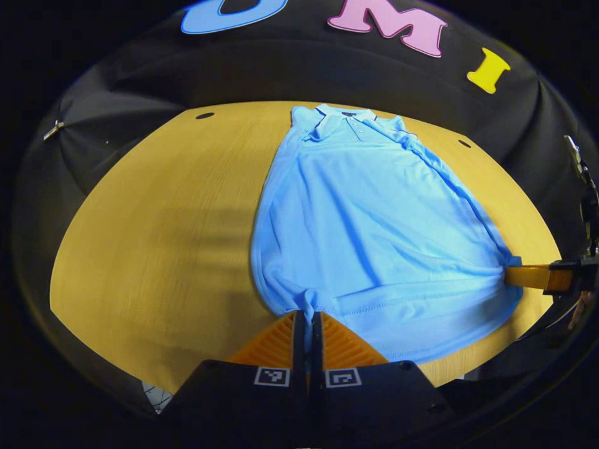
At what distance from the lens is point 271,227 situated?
0.201m

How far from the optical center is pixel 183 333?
12.3 cm

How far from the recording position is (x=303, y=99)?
1.732 ft

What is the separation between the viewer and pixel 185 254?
175mm

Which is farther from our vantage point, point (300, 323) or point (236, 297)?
point (236, 297)

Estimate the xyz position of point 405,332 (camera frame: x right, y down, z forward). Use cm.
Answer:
(8.6, 10.2, 12.8)

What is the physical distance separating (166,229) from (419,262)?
274 millimetres

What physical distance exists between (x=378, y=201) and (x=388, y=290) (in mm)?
127

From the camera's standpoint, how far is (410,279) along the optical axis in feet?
0.529

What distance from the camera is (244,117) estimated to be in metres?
0.433

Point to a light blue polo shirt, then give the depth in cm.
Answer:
(368,217), 21.2 cm

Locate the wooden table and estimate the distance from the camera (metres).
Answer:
[162, 237], 0.188 metres

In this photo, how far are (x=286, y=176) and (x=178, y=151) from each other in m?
0.251

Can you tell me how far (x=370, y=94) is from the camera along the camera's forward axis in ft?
1.565

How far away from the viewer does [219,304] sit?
147 mm

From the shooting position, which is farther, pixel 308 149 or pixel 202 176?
pixel 308 149

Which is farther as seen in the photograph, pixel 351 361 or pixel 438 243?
pixel 438 243

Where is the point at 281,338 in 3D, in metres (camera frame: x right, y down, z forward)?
(-0.012, 0.073, 0.097)

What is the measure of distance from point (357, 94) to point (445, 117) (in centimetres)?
35.9
